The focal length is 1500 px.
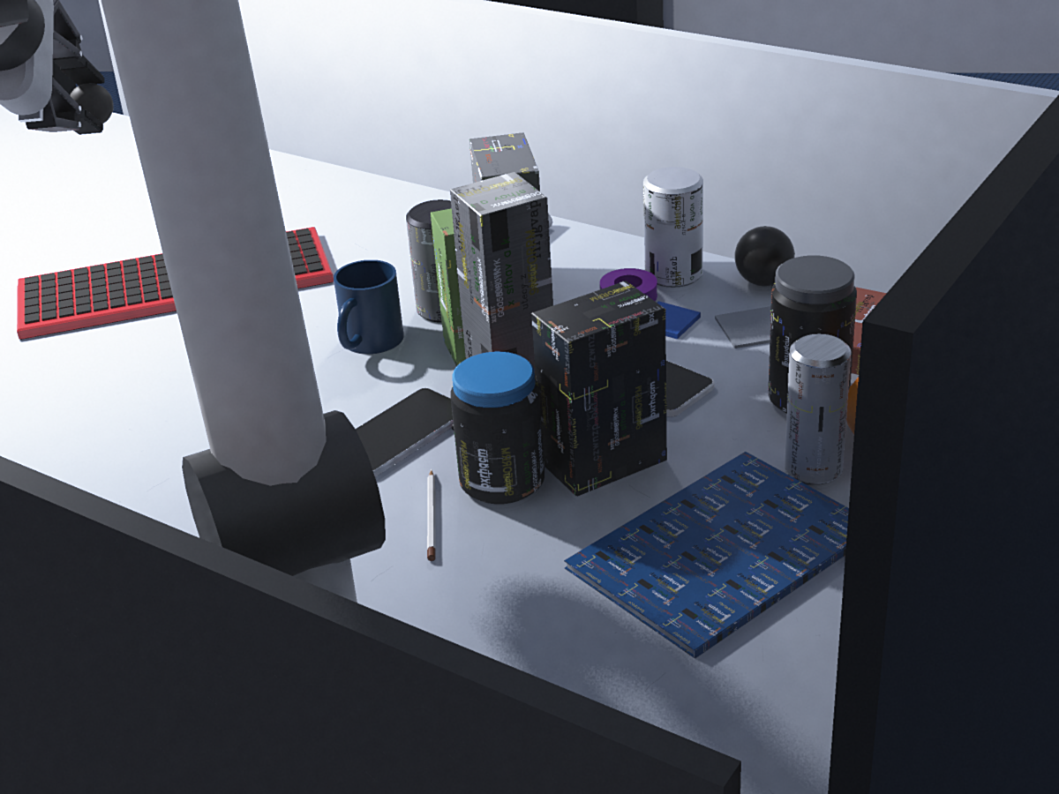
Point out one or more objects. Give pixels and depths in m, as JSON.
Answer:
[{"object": "pencil", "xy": [431, 518], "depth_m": 1.357}, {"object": "ball", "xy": [94, 101], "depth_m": 1.366}]

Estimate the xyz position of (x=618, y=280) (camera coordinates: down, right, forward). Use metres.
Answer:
(-0.131, 0.100, 1.691)

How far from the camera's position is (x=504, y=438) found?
1.333 m

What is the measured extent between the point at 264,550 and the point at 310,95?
4.634ft

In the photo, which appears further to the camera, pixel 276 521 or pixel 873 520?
pixel 276 521

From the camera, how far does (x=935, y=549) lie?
0.680m

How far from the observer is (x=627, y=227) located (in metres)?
2.101

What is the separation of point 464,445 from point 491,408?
5.3cm

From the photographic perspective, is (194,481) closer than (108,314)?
Yes

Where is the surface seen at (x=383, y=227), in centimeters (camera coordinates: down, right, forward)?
(-21.1, -18.2, 187.0)

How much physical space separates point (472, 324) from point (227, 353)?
52.7 centimetres

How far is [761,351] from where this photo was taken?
157.5 cm

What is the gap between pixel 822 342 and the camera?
132.8 centimetres

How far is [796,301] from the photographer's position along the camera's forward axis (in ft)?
4.591

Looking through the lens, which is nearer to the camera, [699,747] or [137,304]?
[699,747]

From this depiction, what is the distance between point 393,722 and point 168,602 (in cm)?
18.0

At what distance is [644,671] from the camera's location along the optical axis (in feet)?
3.892

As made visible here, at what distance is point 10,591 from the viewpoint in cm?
108.5
